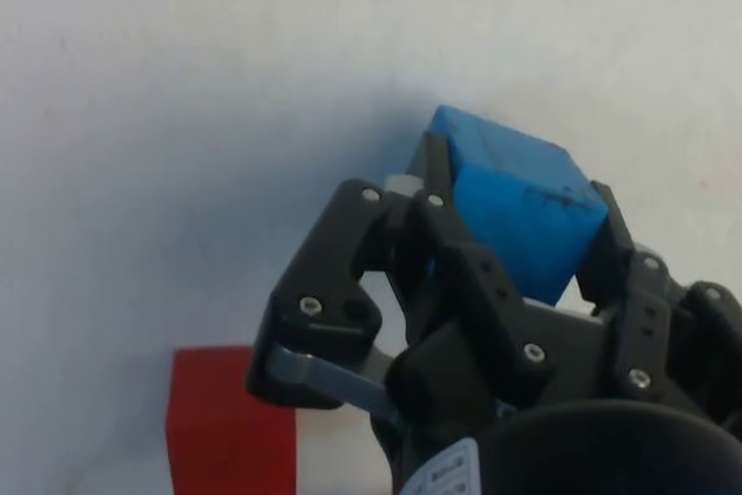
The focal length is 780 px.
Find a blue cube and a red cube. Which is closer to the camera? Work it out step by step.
Blue cube: pixel (517, 212), depth ≈ 21.2 cm
Red cube: pixel (230, 424), depth ≈ 30.4 cm
Compare the depths: 21.2 < 30.4
Answer: blue cube
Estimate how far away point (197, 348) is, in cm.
33.9
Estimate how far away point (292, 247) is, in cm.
32.0
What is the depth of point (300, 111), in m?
0.29
